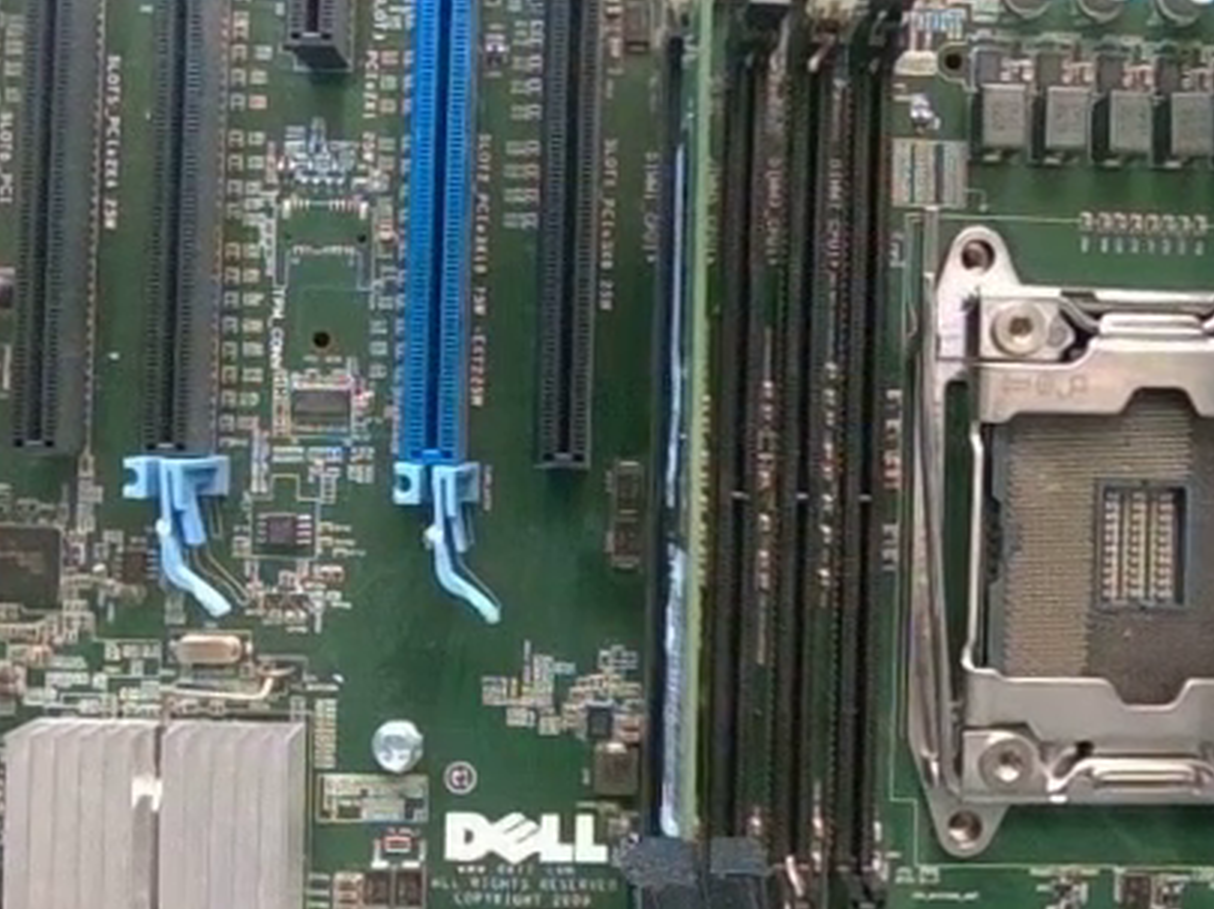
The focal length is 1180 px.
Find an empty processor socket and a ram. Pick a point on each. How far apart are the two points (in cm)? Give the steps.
Empty processor socket: pixel (1155, 523), depth ≈ 19.6 cm
Ram: pixel (684, 427), depth ≈ 18.6 cm
Gap in the image plane ≈ 8.1 cm
Depth gap = 19.6 - 18.6 = 1.0 cm
Straight-line distance = √(gap in the image plane² + depth gap²) = √(8.1² + 1.0²) = 8.2 cm
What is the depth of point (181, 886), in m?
0.185
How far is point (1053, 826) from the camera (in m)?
0.197
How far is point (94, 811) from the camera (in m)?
0.183
